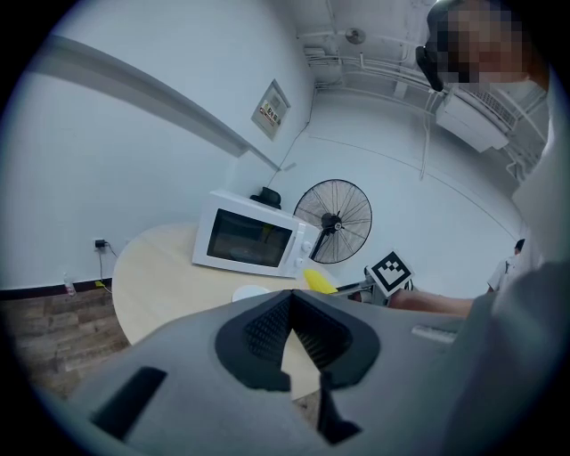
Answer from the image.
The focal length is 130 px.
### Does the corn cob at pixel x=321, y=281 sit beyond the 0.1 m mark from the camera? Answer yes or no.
yes

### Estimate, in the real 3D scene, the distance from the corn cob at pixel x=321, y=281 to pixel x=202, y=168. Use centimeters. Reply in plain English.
The corn cob at pixel x=321, y=281 and pixel x=202, y=168 are 128.6 cm apart.

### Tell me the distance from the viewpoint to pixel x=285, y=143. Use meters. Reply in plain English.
The camera sees pixel x=285, y=143 at a depth of 1.676 m.

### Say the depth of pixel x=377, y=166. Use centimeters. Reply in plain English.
From the lens, pixel x=377, y=166 is about 145.1 cm away.

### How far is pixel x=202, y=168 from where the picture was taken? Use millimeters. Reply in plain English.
The camera is separated from pixel x=202, y=168 by 1029 mm.

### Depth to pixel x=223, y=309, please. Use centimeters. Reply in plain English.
From the viewpoint of this photo, pixel x=223, y=309 is 7.4 cm away.

